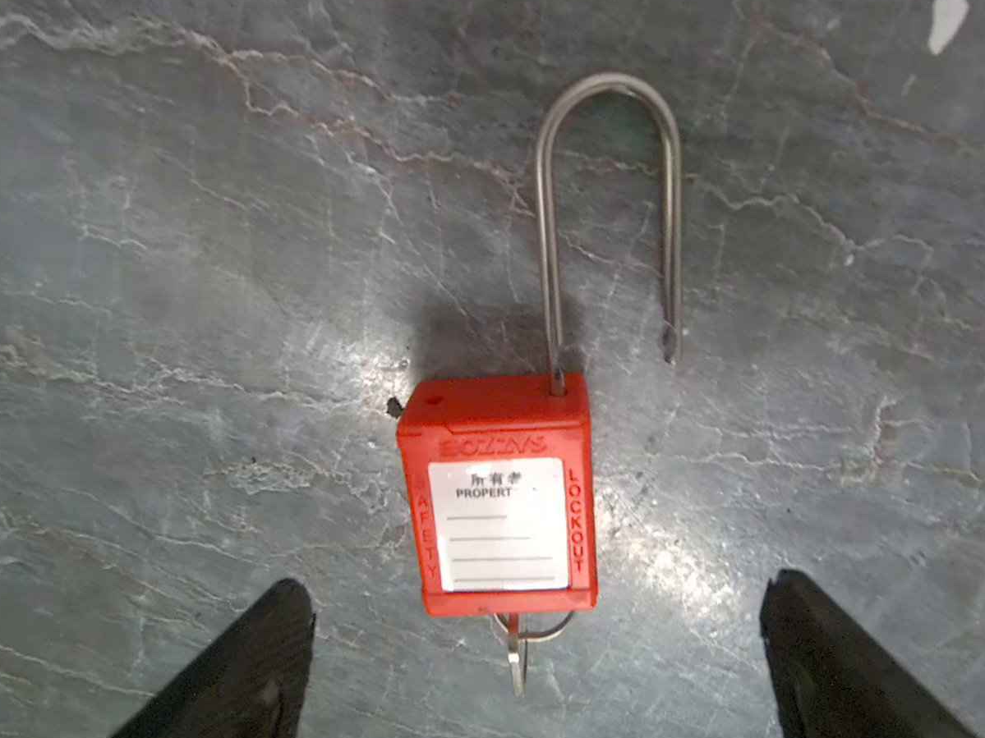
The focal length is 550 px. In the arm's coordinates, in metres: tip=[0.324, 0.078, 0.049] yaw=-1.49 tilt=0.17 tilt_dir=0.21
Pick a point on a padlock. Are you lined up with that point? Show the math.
Padlock: pixel (493, 437)
Spot straight below the gripper: (535, 527)
Error right in the image: about -0.008 m
Error up in the image: about 0.020 m
Image right, in the arm's axes = (cos(yaw), sin(yaw)) = (cos(-1.49), sin(-1.49)) = (0.081, -0.997)
Image up, in the arm's axes = (-sin(yaw), cos(yaw)) = (0.997, 0.081)
Move = error right * image right + error up * image up = -0.008 * (0.081, -0.997) + 0.020 * (0.997, 0.081) = (0.019, 0.010) m
Goal = tip + move = (0.324, 0.078) + (0.019, 0.010) = (0.343, 0.088) m
Length of the move = sqrt(0.019^2 + 0.010^2) = 0.021 m
Lined up (within 0.02 m)? 0.021 >= 0.02, so no
